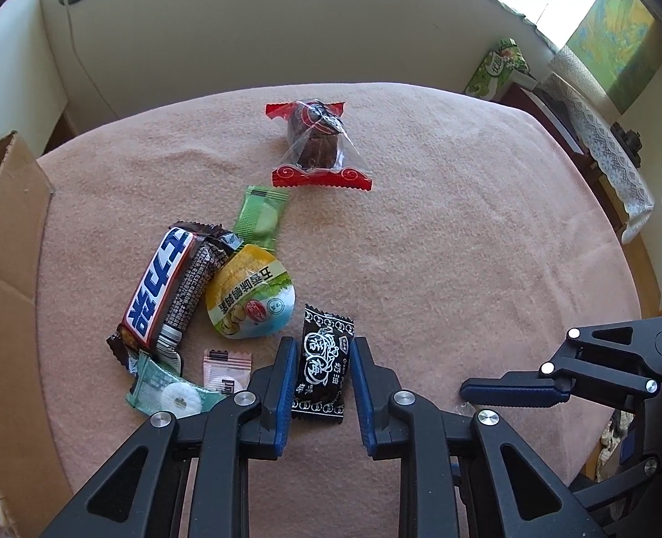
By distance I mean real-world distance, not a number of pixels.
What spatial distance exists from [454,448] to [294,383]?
0.065 metres

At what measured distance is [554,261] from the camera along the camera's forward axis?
0.188m

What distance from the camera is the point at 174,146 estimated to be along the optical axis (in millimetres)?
155

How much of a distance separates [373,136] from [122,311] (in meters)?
0.204

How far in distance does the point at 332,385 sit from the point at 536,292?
0.169m

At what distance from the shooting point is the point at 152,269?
0.348 ft

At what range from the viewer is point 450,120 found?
234 mm

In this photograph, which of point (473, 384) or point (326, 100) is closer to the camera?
point (473, 384)

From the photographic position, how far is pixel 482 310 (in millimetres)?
155

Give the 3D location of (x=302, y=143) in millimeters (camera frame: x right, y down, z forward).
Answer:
(-16, -71, 146)

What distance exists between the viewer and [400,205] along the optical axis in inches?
6.80

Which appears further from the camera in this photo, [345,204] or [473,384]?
[345,204]

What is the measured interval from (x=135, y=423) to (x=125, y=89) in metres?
0.650

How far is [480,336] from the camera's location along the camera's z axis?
0.147 meters

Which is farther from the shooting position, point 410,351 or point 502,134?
point 502,134

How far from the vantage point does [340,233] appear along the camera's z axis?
155 mm

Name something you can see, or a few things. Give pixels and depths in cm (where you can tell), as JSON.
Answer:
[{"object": "round yellow-green pack", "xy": [250, 299], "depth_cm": 11.1}, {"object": "black-and-white candy packet", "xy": [323, 365], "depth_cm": 11.3}, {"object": "mint packet", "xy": [169, 390], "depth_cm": 9.4}, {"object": "pink packet", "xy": [226, 370], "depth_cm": 11.3}, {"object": "red-ended cake wrapper", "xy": [318, 147], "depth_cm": 14.8}, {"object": "open cardboard box", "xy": [6, 263]}]

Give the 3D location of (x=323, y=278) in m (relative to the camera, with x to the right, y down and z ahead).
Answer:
(-0.004, 0.005, 0.142)
